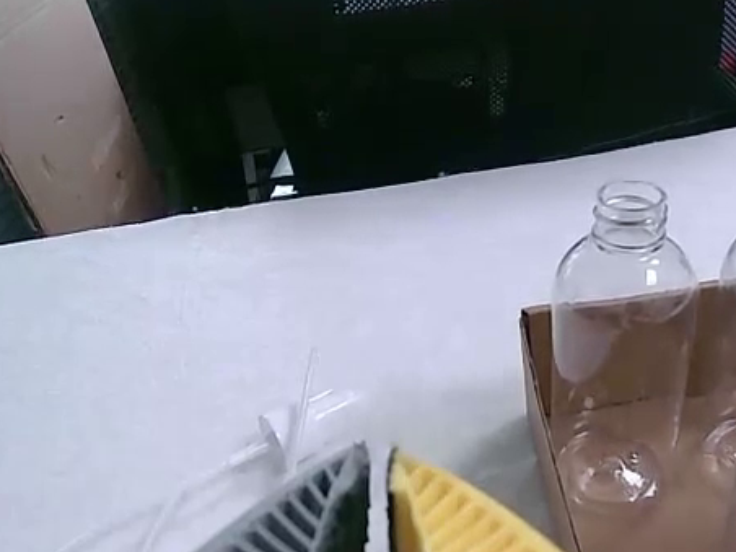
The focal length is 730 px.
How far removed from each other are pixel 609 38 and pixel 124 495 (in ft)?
1.666

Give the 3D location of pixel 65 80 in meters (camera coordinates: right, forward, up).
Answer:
(-0.509, 1.314, 0.329)

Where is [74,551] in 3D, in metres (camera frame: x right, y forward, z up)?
(-0.109, 0.281, -0.103)

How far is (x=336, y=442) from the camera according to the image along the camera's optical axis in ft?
0.993

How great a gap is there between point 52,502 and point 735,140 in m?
0.431

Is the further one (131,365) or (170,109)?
(170,109)

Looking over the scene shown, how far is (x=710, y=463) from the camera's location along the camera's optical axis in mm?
257

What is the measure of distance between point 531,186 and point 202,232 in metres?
0.207

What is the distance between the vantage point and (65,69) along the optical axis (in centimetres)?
132.0

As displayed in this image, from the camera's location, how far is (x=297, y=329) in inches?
14.60

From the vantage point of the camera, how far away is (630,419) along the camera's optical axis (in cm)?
24.5

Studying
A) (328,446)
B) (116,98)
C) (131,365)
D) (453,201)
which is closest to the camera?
(328,446)

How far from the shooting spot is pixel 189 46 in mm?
1800

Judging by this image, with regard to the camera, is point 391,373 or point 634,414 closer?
point 634,414

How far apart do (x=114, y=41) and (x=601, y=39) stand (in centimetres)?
120.5

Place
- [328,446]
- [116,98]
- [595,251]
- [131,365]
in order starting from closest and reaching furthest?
[595,251], [328,446], [131,365], [116,98]

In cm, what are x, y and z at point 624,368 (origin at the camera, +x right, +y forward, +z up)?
(7.9, 22.1, -2.9)

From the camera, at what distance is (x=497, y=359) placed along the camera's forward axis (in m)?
0.327

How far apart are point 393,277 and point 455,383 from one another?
0.092 m

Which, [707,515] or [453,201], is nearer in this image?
[707,515]

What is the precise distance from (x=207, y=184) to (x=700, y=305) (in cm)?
179.7

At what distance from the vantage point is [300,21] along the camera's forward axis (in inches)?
23.90

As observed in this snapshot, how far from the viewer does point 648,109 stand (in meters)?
0.653
